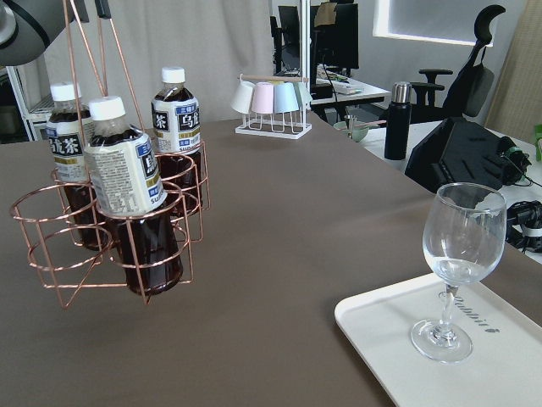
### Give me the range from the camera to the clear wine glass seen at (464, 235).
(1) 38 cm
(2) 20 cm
1

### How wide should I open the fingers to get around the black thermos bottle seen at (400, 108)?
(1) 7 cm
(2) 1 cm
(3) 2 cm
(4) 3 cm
1

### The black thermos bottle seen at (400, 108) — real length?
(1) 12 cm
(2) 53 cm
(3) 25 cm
3

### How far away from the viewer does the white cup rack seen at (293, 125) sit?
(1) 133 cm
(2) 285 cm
1

